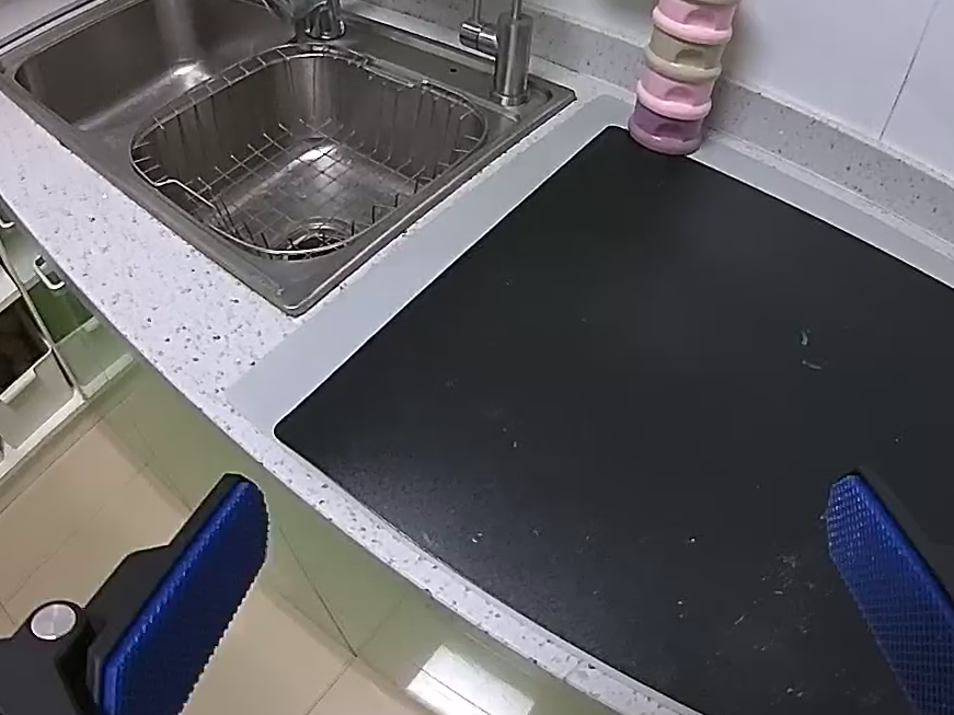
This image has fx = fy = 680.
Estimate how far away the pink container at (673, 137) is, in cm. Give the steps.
Real span ≈ 7.4 cm
Edges: (629, 121), (701, 142)
Span in pixels = sqrt((701 - 629)^2 + (142 - 121)^2) = 75 px
Distance from the camera = focal length * real span / span in pixels = 680 * 7.4 / 75 = 67.1 cm
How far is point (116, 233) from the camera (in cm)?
49.1
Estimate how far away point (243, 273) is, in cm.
47.1
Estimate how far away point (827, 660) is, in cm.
31.7
